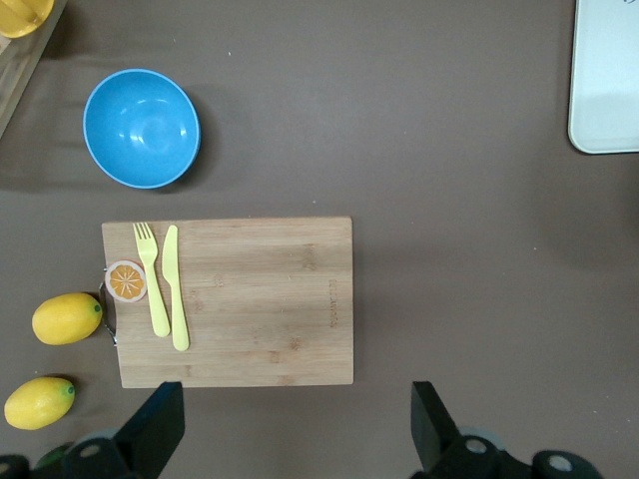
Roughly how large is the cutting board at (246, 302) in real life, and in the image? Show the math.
Real size ≈ 32.5 cm
Edge pixels: (114, 305), (353, 300)
Size in the image = √((353 − 114)² + (305 − 300)²) = 239 px
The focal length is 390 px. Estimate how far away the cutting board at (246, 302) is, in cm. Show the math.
Distance from the camera = focal length × real size ÷ size in the image = 390 × 32.5 ÷ 239 = 53.0 cm
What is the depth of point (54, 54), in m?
0.484
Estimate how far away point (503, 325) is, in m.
0.545
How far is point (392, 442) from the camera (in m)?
0.575
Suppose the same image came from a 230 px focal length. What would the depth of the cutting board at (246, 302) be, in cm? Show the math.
Distance from the camera = focal length × real size ÷ size in the image = 230 × 32.5 ÷ 239 = 31.3 cm
